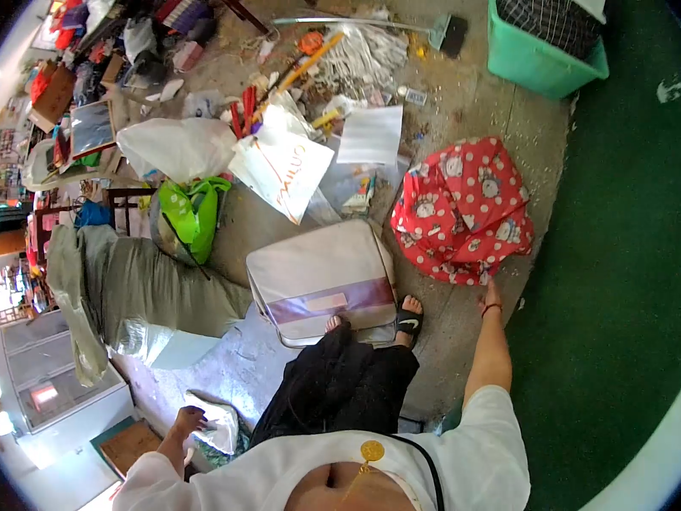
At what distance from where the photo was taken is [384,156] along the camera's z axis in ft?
3.243

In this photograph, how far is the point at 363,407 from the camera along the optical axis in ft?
1.874

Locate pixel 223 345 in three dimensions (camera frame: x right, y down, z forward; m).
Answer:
(-0.725, 0.558, 1.447)

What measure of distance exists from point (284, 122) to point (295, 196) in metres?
0.340

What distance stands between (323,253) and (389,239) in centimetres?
27.8

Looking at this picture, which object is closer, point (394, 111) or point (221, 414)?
point (394, 111)

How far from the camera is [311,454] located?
0.220 metres

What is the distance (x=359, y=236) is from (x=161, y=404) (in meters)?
2.791

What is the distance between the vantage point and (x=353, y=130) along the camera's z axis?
1.027 m

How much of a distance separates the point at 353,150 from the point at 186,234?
0.845 m

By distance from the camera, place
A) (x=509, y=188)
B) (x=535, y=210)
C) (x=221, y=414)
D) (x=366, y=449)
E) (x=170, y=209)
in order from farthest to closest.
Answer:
(x=221, y=414) → (x=170, y=209) → (x=535, y=210) → (x=509, y=188) → (x=366, y=449)

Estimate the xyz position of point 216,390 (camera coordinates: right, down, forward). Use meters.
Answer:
(-0.909, 0.985, 1.583)

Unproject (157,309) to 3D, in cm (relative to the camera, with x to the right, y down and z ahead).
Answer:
(-85.5, 25.1, 99.1)

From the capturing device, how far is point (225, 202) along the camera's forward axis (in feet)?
4.272

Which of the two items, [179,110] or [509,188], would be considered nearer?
[509,188]

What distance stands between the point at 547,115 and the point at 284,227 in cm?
146.0

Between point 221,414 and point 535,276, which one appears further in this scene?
point 221,414

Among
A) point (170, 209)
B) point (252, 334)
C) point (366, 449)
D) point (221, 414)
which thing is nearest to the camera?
point (366, 449)

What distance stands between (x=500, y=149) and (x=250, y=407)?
1972mm

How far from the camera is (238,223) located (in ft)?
4.320

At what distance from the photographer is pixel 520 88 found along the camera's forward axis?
2.762ft

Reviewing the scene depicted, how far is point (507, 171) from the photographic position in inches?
29.05

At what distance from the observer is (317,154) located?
1.067m
